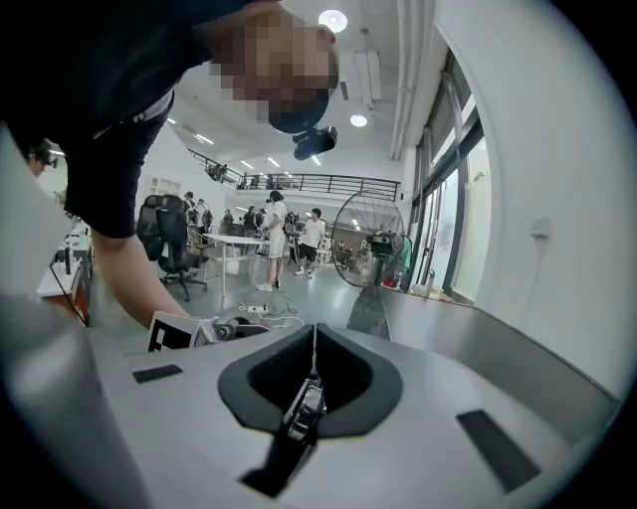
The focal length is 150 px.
Question: What's the z-distance of point 213,298 from the camera? Answer in a sentence.
Answer: In camera coordinates, point 213,298 has a depth of 6 feet.

Question: What's the z-distance of point 409,234 from the camera? Answer in a sentence.
Answer: In camera coordinates, point 409,234 has a depth of 11 feet.

Question: What's the z-distance of point 315,186 from the camera? Answer in a sentence.
Answer: In camera coordinates, point 315,186 has a depth of 17 feet.

Question: What's the z-distance of point 336,195 from the camera? Answer in a sentence.
Answer: In camera coordinates, point 336,195 has a depth of 16 feet.

Question: What's the z-distance of point 320,310 from the camera? Answer in a sentence.
Answer: In camera coordinates, point 320,310 has a depth of 7 feet.

Question: What's the z-distance of point 337,124 from the camera? Answer in a sentence.
Answer: In camera coordinates, point 337,124 has a depth of 14 feet.

